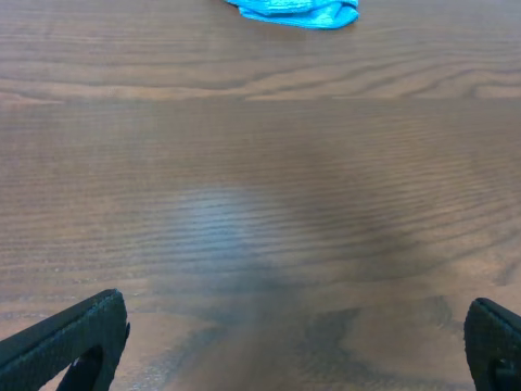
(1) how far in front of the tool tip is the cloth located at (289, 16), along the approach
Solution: 0.334 metres.
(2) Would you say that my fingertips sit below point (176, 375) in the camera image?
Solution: No.
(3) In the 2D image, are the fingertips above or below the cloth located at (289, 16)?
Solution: Below.
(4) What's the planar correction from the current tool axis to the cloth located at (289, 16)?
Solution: Left by 0.007 metres, then up by 0.087 metres.
